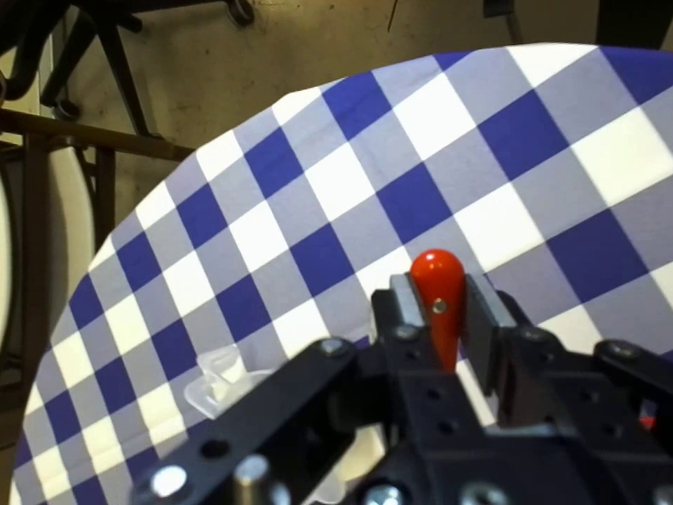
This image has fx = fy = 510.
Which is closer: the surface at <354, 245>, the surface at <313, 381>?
the surface at <313, 381>

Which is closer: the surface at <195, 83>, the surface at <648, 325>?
the surface at <648, 325>

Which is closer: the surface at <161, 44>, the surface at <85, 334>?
the surface at <85, 334>

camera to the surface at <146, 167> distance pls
~147.9 cm

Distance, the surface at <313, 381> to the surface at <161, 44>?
~155.4 cm

